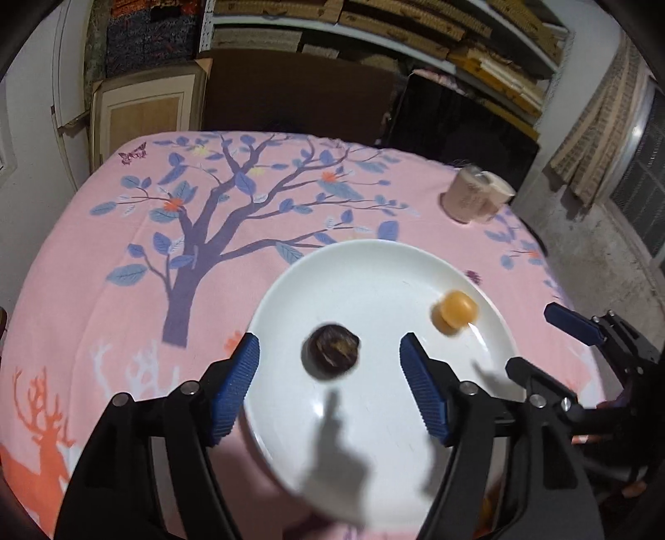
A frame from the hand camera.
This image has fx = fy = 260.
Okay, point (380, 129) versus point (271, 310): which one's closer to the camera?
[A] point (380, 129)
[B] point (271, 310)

[B]

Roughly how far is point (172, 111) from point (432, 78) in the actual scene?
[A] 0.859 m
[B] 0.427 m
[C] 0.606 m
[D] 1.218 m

[D]

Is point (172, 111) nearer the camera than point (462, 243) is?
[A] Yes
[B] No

[B]

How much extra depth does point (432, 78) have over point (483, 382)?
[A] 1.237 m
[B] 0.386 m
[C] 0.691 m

[C]

